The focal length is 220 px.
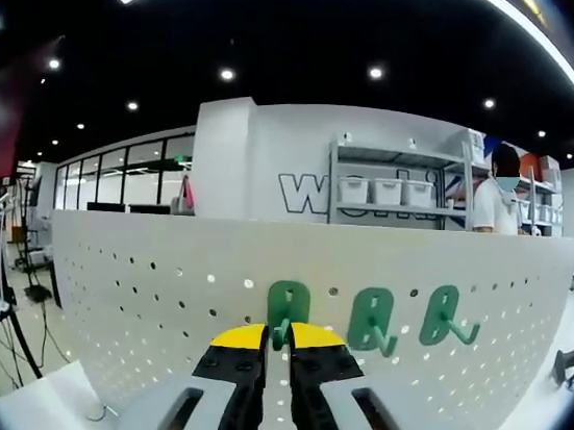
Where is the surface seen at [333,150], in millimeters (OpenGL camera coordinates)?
(421, 578, -1883)

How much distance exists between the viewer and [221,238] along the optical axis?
0.130 metres

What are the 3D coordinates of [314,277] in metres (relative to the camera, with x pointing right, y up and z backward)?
(0.016, -0.036, -0.122)

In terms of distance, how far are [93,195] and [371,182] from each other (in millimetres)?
5544

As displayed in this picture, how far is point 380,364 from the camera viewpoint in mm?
114

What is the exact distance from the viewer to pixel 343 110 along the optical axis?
2525 mm

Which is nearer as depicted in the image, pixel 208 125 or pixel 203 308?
pixel 203 308

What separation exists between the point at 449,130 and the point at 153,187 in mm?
4813

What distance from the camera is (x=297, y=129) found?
101.54 inches

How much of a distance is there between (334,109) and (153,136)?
3288 millimetres

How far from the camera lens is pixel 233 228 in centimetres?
12.9

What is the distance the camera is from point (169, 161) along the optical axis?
10.856 feet

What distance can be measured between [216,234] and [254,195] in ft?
8.231

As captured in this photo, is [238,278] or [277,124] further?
[277,124]

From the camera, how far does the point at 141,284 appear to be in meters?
0.142

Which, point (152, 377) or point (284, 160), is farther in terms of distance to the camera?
point (284, 160)

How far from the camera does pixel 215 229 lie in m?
0.131

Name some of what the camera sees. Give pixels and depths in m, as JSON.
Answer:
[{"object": "white perforated panel", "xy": [148, 297], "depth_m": 0.141}, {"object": "green plastic hook", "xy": [285, 312], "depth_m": 0.123}]
